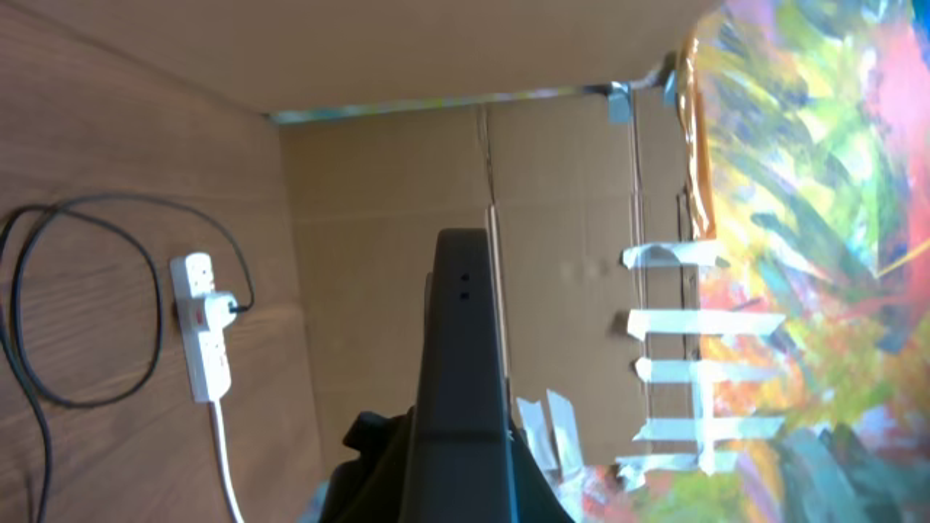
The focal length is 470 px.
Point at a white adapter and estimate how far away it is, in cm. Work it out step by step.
Position in the image: (205, 305)
Endpoints: (197, 252), (222, 396)
Size in pixels = √((222 − 197)² + (396 − 252)²) = 146 px
Physical size ≈ 21.0 cm
Depth = focal length × physical size / size in pixels = 470 × 21.0 / 146 = 67.6 cm
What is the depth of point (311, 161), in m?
1.007
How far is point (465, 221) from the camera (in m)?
1.004
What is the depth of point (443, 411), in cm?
8.0
